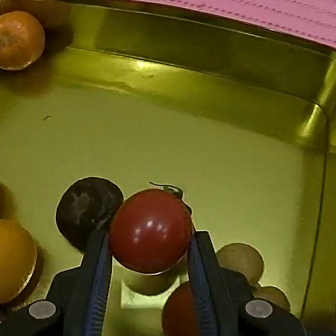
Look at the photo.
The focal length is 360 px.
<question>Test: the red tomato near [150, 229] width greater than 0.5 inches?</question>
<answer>yes</answer>
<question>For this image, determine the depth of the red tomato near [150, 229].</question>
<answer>4.3 inches</answer>
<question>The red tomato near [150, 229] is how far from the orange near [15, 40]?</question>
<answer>6.7 inches</answer>
